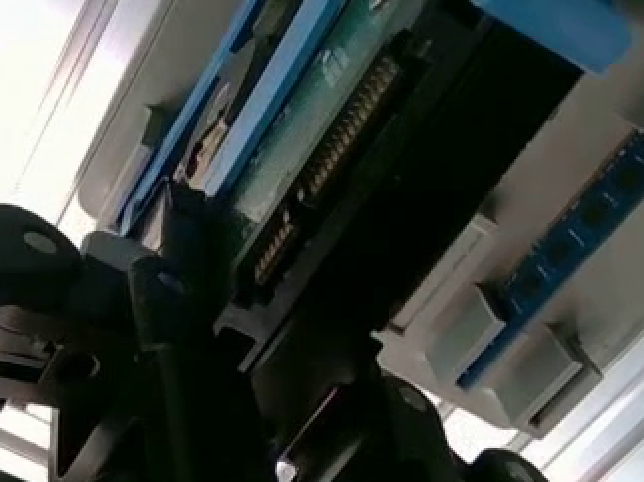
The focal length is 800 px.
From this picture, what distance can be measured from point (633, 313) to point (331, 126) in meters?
0.25

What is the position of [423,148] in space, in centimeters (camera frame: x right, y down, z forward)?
(1.2, -1.2, 10.5)

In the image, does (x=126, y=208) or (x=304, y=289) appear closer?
(x=304, y=289)

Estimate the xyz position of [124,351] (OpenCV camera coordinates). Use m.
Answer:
(-0.028, 0.016, 0.109)

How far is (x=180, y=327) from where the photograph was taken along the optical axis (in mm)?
106

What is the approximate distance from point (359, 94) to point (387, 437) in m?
0.05

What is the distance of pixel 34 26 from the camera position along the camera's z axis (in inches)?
10.38

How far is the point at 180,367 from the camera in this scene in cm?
9.2

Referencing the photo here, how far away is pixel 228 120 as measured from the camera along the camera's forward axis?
0.598ft

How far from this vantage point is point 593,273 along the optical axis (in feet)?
1.04

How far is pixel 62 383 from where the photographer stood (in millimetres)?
105

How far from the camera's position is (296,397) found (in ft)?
0.39

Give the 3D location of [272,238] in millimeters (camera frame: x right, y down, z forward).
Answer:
(-7, 0, 115)

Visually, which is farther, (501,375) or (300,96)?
(501,375)

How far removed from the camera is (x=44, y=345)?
0.10 meters

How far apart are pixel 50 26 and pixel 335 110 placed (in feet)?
0.60

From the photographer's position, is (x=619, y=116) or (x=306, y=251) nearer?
(x=306, y=251)

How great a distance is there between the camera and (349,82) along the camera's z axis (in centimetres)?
11.8

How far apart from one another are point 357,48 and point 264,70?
0.05 m

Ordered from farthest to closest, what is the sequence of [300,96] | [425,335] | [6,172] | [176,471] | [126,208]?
1. [425,335]
2. [6,172]
3. [126,208]
4. [300,96]
5. [176,471]

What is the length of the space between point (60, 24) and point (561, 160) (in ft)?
0.59

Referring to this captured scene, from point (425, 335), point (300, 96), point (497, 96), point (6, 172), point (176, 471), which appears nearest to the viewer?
point (176, 471)

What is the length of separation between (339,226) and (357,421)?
0.03 meters
